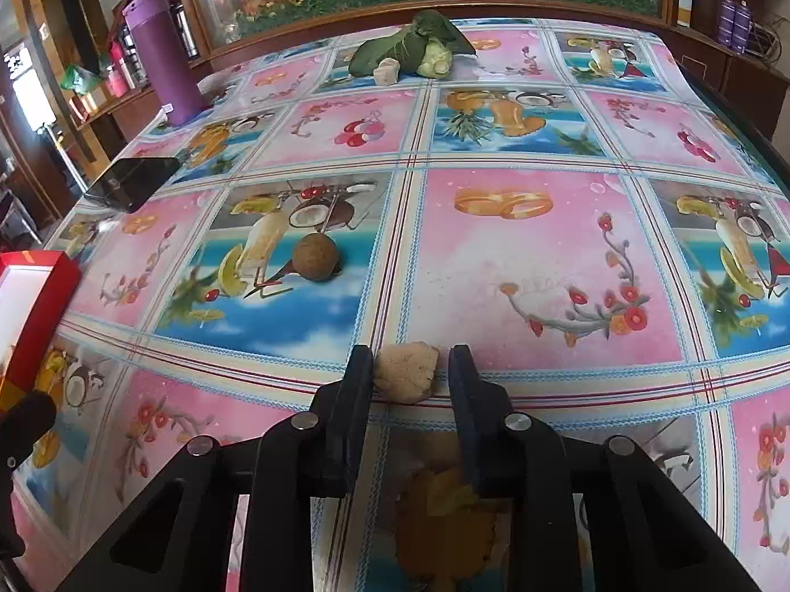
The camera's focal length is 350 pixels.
When the black phone at (124, 188) and the beige chunk at (404, 369) are compared by distance to the camera, the closer is the beige chunk.
Relative to the camera, the purple flask at (181, 101) sits at a depth of 14.8in.
Measured from the camera, the brown round fruit at (316, 257) is 6.0in away.
In reality, the brown round fruit at (316, 257) is 0.8in wide.
